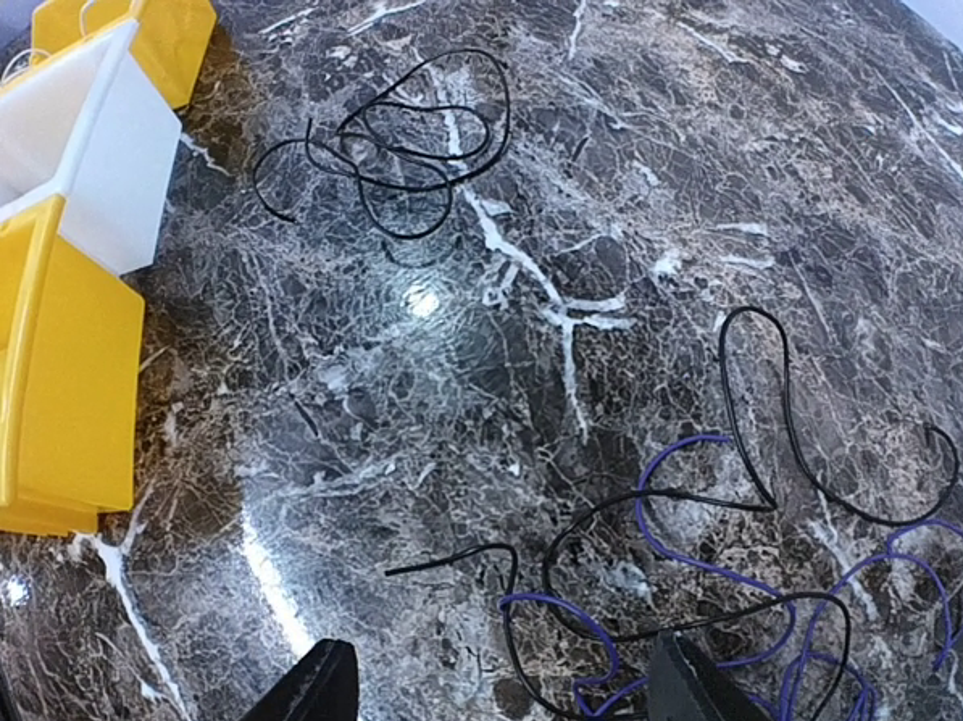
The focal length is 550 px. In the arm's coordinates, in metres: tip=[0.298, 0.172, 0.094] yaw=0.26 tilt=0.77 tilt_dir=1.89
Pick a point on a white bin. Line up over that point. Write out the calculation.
White bin: pixel (87, 128)
Going straight down, the gripper lands at: (520, 624)
Gap right in the picture ≈ -0.174 m
Gap up in the picture ≈ 0.179 m
Picture right, in the arm's axes = (cos(yaw), sin(yaw)) = (cos(0.26), sin(0.26)) = (0.966, 0.257)
Picture up, in the arm's axes = (-sin(yaw), cos(yaw)) = (-0.257, 0.966)
Move = gap right * picture right + gap up * picture up = -0.174 * (0.966, 0.257) + 0.179 * (-0.257, 0.966) = (-0.214, 0.128) m
Goal = tip + move = (0.298, 0.172) + (-0.214, 0.128) = (0.084, 0.300) m
Length of the move = sqrt((-0.214)^2 + 0.128^2) = 0.249 m
Lined up before moving (within 0.02 m)? 0.249 >= 0.02, so no
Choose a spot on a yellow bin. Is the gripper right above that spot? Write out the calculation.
Yellow bin: pixel (70, 315)
Going straight down, the gripper lands at: (520, 624)
Gap right in the picture ≈ -0.170 m
Gap up in the picture ≈ 0.101 m
Picture right, in the arm's axes = (cos(yaw), sin(yaw)) = (cos(0.26), sin(0.26)) = (0.966, 0.257)
Picture up, in the arm's axes = (-sin(yaw), cos(yaw)) = (-0.257, 0.966)
Move = gap right * picture right + gap up * picture up = -0.170 * (0.966, 0.257) + 0.101 * (-0.257, 0.966) = (-0.190, 0.054) m
Goal = tip + move = (0.298, 0.172) + (-0.190, 0.054) = (0.108, 0.226) m
Length of the move = sqrt((-0.190)^2 + 0.054^2) = 0.198 m
Lined up (within 0.02 m)? 0.198 >= 0.02, so no
